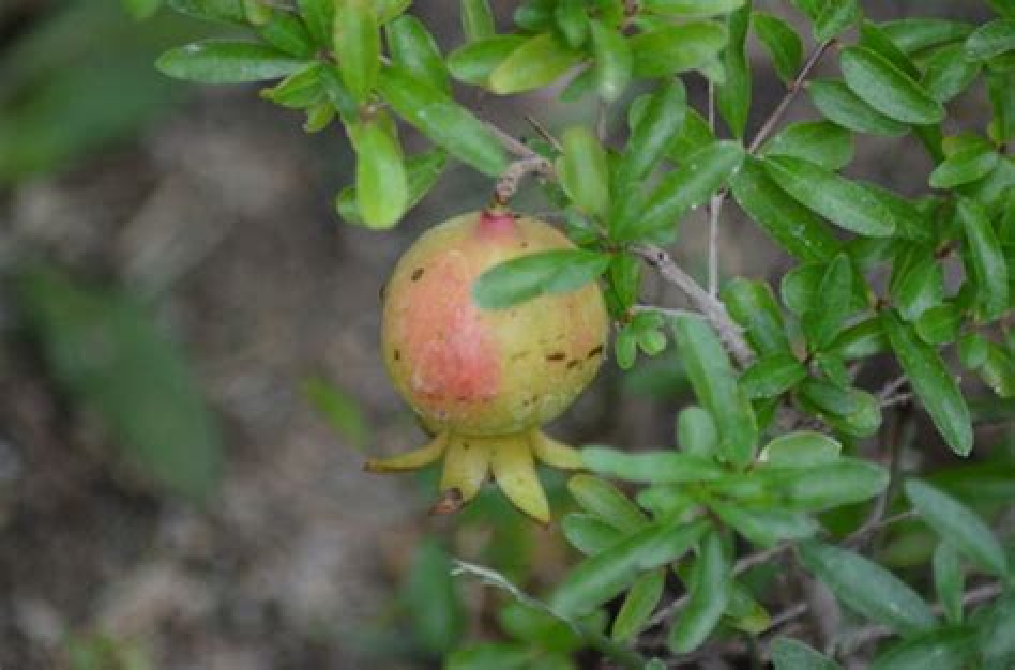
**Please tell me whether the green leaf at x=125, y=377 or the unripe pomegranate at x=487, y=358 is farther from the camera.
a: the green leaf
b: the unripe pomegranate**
a

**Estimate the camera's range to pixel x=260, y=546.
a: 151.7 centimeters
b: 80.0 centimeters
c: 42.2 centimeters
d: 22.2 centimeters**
b

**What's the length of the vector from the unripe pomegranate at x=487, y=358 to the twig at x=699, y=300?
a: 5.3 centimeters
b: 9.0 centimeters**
a

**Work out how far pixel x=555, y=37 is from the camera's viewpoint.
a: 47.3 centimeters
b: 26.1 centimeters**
a

